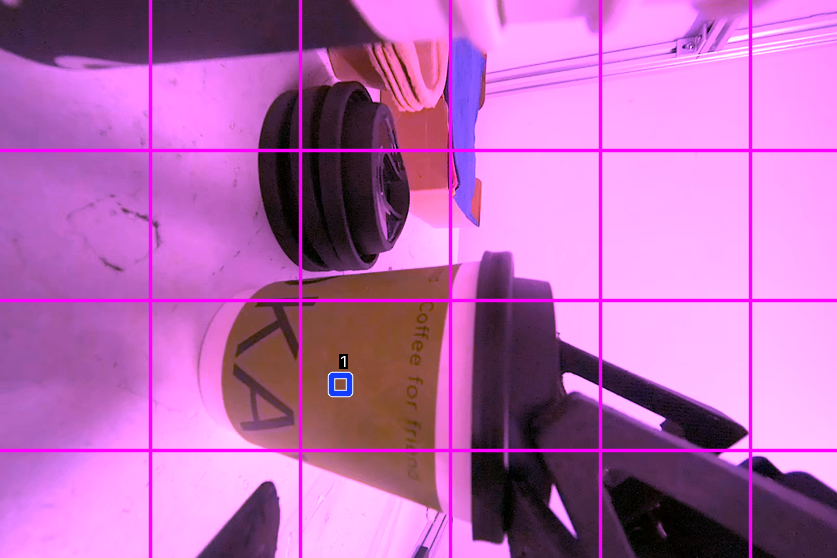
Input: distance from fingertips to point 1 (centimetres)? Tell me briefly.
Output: Measured at the fingertips, my distance to point 1 is 3.4 cm.
